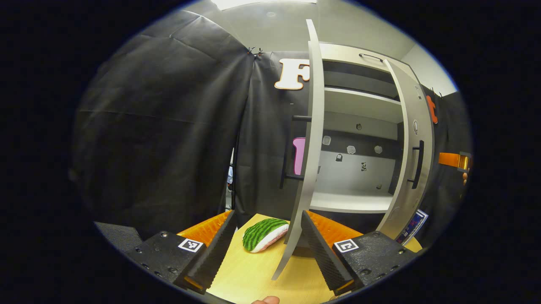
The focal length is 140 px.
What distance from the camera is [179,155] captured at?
0.427 meters

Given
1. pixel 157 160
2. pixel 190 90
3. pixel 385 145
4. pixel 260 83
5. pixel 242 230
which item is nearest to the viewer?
pixel 157 160

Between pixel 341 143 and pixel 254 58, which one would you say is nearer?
pixel 341 143

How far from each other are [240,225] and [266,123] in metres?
0.807

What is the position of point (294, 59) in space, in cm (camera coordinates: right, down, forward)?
(16.5, -72.2, 68.7)

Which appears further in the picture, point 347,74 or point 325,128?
point 325,128

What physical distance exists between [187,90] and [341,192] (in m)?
0.819

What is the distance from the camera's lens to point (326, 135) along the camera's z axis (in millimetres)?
607

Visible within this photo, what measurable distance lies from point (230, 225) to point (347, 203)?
44.9 cm

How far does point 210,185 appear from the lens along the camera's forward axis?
0.600 m

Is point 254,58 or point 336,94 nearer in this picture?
point 336,94

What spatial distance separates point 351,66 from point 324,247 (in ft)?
1.960

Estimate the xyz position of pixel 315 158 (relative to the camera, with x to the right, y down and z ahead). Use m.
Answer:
(0.051, 0.005, 0.146)

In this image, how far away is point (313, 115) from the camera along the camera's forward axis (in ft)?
0.478

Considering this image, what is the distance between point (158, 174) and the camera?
0.348 m

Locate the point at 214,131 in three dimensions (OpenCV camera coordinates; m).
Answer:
(-0.255, -0.120, 0.583)

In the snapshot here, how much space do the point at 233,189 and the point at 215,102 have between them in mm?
567

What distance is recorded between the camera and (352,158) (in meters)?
0.572

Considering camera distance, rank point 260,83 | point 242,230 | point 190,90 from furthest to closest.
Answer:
point 260,83, point 242,230, point 190,90

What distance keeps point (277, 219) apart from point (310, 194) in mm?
547

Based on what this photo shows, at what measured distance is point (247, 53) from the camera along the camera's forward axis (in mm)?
698

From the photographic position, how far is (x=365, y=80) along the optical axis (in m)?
0.402

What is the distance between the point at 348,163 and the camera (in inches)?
22.84
